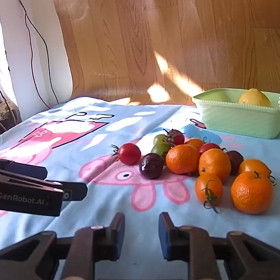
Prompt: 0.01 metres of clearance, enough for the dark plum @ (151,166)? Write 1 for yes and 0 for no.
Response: 0

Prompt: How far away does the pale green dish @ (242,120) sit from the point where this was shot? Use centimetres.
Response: Estimated at 31.9 centimetres.

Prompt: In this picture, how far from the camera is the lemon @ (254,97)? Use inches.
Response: That's 14.1 inches.

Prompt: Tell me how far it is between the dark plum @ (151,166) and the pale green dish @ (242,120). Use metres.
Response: Best guess: 0.174 metres.

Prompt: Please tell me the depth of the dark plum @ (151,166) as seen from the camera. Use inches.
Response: Around 10.0 inches.

